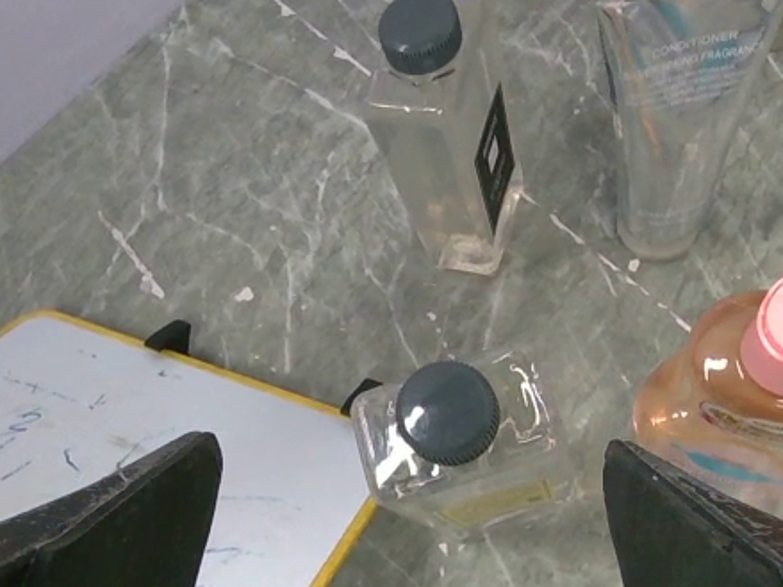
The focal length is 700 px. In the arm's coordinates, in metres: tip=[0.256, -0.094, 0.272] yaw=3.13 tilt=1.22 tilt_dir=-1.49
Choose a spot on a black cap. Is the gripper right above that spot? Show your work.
Black cap: pixel (420, 27)
Where the gripper would land: (533, 556)
Gap right in the picture ≈ -0.021 m
Gap up in the picture ≈ 0.203 m
Picture right, in the arm's axes = (cos(yaw), sin(yaw)) = (cos(3.13), sin(3.13)) = (-1.000, 0.012)
Picture up, in the arm's axes = (-sin(yaw), cos(yaw)) = (-0.012, -1.000)
Move = gap right × picture right + gap up × picture up = -0.021 × (-1.000, 0.012) + 0.203 × (-0.012, -1.000) = (0.019, -0.203) m
Goal = tip + move = (0.256, -0.094) + (0.019, -0.203) = (0.275, -0.297) m
Distance to move = √(0.019² + (-0.203)²) = 0.204 m
Lined up (within 0.02 m)? 0.204 ≥ 0.02, so no
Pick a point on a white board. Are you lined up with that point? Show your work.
White board: pixel (63, 402)
Where the gripper would land: (533, 556)
Gap right in the picture ≈ -0.269 m
Gap up in the picture ≈ 0.086 m
Picture right, in the arm's axes = (cos(yaw), sin(yaw)) = (cos(3.13), sin(3.13)) = (-1.000, 0.012)
Picture up, in the arm's axes = (-sin(yaw), cos(yaw)) = (-0.012, -1.000)
Move = gap right × picture right + gap up × picture up = -0.269 × (-1.000, 0.012) + 0.086 × (-0.012, -1.000) = (0.268, -0.089) m
Goal = tip + move = (0.256, -0.094) + (0.268, -0.089) = (0.524, -0.183) m
Distance to move = √(0.268² + (-0.089)²) = 0.282 m
Lined up (within 0.02 m)? 0.282 ≥ 0.02, so no
